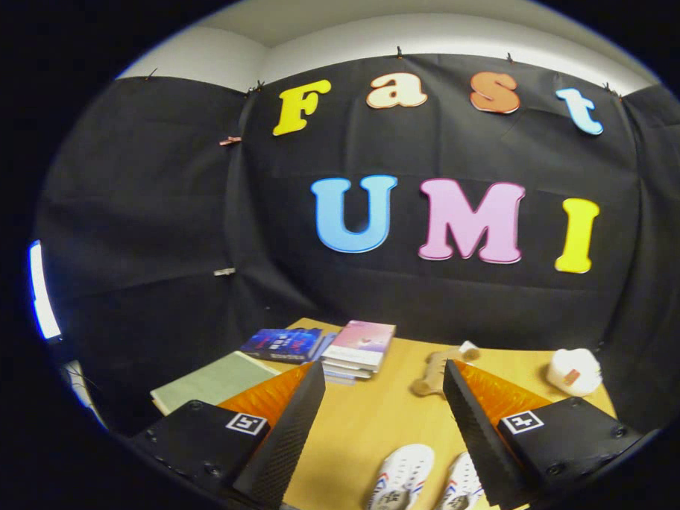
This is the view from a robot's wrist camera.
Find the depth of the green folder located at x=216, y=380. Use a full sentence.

The green folder located at x=216, y=380 sits 46 cm from the camera.

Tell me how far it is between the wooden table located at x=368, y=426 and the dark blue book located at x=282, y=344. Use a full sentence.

The Euclidean distance from the wooden table located at x=368, y=426 to the dark blue book located at x=282, y=344 measures 43 cm.

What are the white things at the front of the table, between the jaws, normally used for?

Wearing on the feet

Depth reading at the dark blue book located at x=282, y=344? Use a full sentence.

In camera coordinates, the dark blue book located at x=282, y=344 has a depth of 76 cm.

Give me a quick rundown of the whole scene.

An open two-jaw gripper with orange inserts and square markers faces a light wooden table holding books, a flat green item, a pair of white shoes, a wooden object and a white container. Behind it, black cloth covers the walls, with big colourful letters spelling "Fast UMI".

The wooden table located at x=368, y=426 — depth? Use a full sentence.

Relative to the camera, the wooden table located at x=368, y=426 sits at a depth of 42 cm.

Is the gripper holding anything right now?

No, the jaws are open and empty

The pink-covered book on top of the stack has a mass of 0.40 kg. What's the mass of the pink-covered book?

0.40 kg

